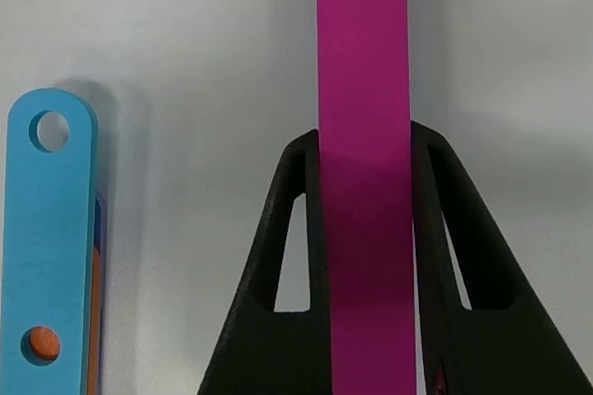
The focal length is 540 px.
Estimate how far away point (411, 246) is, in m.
0.114
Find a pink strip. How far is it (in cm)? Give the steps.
Position in the image: (363, 23)
Edges: (320, 148), (410, 146)
Apparent size = √((410 − 320)² + (148 − 146)²) = 90 px
Actual size ≈ 1.9 cm
Depth = focal length × actual size ÷ apparent size = 540 × 1.9 ÷ 90 = 11.4 cm
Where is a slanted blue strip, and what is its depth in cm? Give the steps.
Position in the image: (48, 225)
Edges: (3, 269), (89, 272)
Apparent size = √((89 − 3)² + (272 − 269)²) = 86 px
Actual size ≈ 2.0 cm
Depth = focal length × actual size ÷ apparent size = 540 × 2.0 ÷ 86 = 12.6 cm
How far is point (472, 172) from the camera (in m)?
0.129
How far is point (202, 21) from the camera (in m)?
0.131
